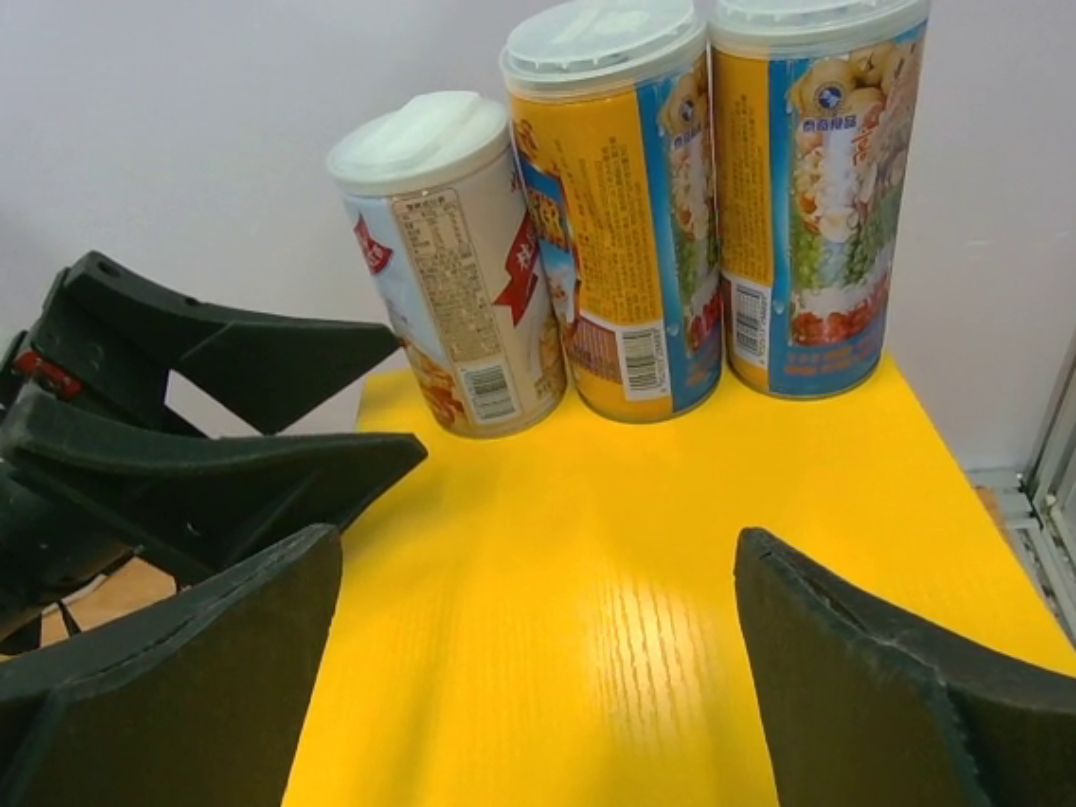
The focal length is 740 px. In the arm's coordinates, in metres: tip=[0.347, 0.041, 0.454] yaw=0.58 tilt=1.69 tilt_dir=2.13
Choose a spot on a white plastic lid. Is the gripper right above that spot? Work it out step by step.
White plastic lid: pixel (582, 46)
Going straight down, the gripper lands at: (605, 757)
Offset right in the image ≈ 0.022 m, ignoring height (the point only appears left of the landing spot because of the viewpoint)
Offset up in the image ≈ 0.150 m
Image right, in the arm's axes = (cos(yaw), sin(yaw)) = (cos(0.58), sin(0.58)) = (0.836, 0.548)
Image up, in the arm's axes = (-sin(yaw), cos(yaw)) = (-0.548, 0.836)
Move = offset right × image right + offset up × image up = 0.022 × (0.836, 0.548) + 0.150 × (-0.548, 0.836) = (-0.064, 0.137) m
New position = tip + move = (0.347, 0.041) + (-0.064, 0.137) = (0.283, 0.178) m
Distance to move = √((-0.064)² + 0.137²) = 0.151 m
Lined up (within 0.02 m)? 0.151 ≥ 0.02, so no
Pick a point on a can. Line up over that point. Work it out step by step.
Can: pixel (427, 179)
Going straight down, the gripper lands at: (605, 757)
Offset right in the image ≈ -0.034 m
Offset up in the image ≈ 0.141 m
Image right, in the arm's axes = (cos(yaw), sin(yaw)) = (cos(0.58), sin(0.58)) = (0.836, 0.548)
Image up, in the arm's axes = (-sin(yaw), cos(yaw)) = (-0.548, 0.836)
Move = offset right × image right + offset up × image up = -0.034 × (0.836, 0.548) + 0.141 × (-0.548, 0.836) = (-0.106, 0.099) m
New position = tip + move = (0.347, 0.041) + (-0.106, 0.099) = (0.241, 0.140) m
Distance to move = √((-0.106)² + 0.099²) = 0.145 m
Lined up before moving (within 0.02 m)? 0.145 ≥ 0.02, so no
